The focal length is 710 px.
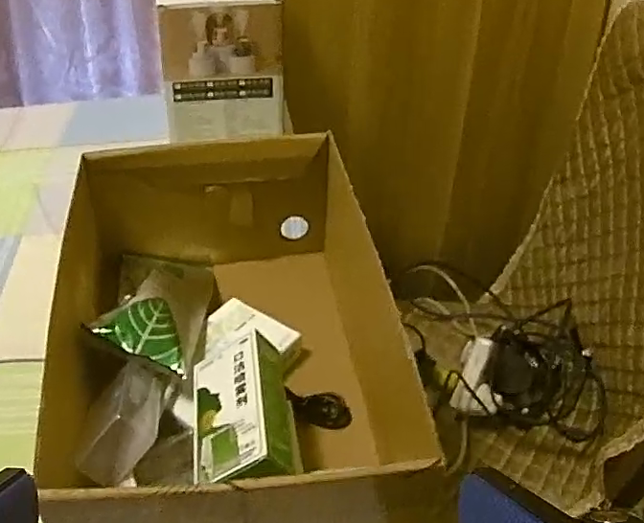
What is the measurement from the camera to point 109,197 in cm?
58.2

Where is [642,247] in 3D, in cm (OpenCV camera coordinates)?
(37.8, -2.0, 78.8)

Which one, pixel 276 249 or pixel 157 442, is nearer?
pixel 157 442

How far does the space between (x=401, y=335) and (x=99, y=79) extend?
4.970ft

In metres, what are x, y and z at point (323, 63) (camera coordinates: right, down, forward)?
(0.005, -0.256, 0.911)

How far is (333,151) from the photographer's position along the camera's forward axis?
1.889 feet

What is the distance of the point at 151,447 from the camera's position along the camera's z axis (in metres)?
0.455

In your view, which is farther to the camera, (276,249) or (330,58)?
(330,58)

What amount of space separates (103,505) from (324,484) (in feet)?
0.354

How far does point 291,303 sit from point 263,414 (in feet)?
0.680

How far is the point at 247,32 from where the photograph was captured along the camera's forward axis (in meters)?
0.710

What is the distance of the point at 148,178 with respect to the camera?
0.578 metres

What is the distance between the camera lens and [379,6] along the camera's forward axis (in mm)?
872

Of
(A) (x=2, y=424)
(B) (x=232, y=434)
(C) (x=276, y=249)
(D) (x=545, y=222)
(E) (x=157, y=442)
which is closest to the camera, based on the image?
(B) (x=232, y=434)

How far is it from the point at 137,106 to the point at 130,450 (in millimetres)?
555

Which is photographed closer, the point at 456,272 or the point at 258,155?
the point at 258,155

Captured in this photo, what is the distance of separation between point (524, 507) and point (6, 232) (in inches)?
26.34

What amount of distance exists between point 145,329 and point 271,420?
12.7 cm

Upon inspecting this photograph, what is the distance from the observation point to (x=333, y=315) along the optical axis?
60.5 cm

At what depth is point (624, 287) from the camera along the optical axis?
2.696 ft

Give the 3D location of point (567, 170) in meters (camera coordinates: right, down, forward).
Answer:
(0.340, -0.126, 0.948)

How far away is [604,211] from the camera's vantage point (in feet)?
2.857

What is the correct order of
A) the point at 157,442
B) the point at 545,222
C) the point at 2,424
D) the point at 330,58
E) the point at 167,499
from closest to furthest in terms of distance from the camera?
the point at 167,499 → the point at 157,442 → the point at 2,424 → the point at 330,58 → the point at 545,222
